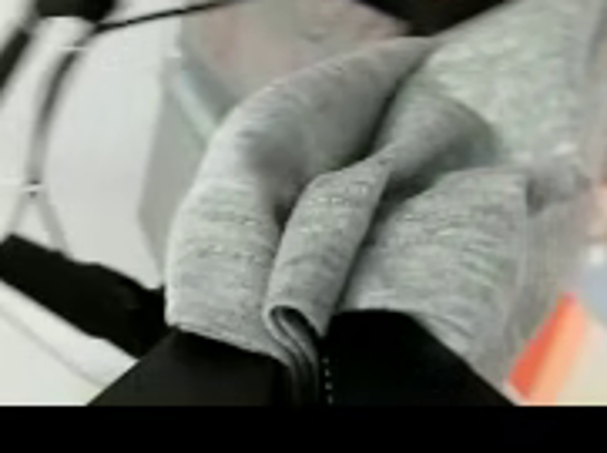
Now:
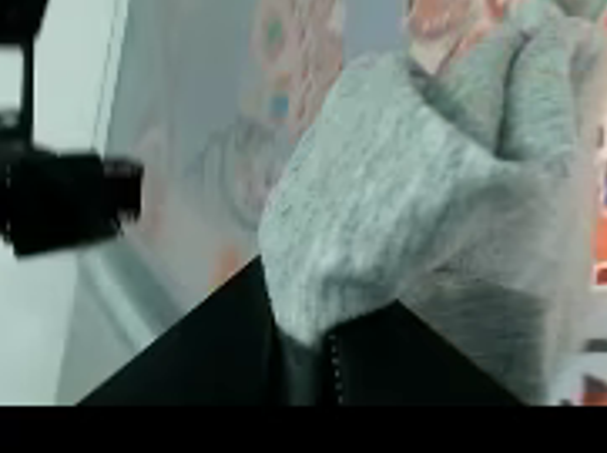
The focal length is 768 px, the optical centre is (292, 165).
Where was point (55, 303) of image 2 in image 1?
[132, 156]
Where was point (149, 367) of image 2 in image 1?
on the gripper
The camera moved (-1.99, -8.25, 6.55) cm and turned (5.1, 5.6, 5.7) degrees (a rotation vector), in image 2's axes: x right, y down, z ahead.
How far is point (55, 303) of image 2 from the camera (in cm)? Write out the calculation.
Same point in image 1: (132, 156)
Lens distortion: small
With the camera's turn undone = (132, 156) rotated by (-5.1, -5.6, -5.7) degrees = (54, 245)
Parallax in y = 245 - 303 = -58 px
Pixels from centre = 245 - 165 = 80 px
Depth = (focal length * move down - pixels from centre * move ahead) / parallax = (768 * (-8.25) - 80 * 6.55) / (-58) = (-6336 - 524) / (-58) = -6860 / (-58) = 118.3 cm
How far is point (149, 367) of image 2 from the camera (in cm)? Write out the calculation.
Same point in image 1: it moves with the camera, so can't triangulate
Depth by eye ≈ 13.0 cm
